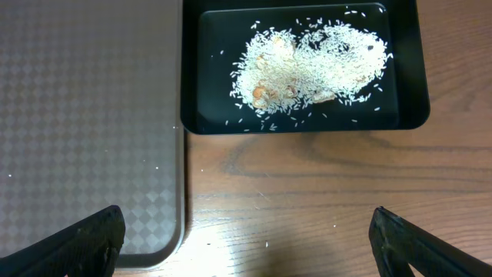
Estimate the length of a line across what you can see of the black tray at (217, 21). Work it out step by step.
True size ≈ 27.5 cm
Edge pixels: (181, 66), (423, 66)
Size in pixels = 423 − 181 = 242 px
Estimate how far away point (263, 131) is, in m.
0.308
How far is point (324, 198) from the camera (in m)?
0.296
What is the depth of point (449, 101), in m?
0.304
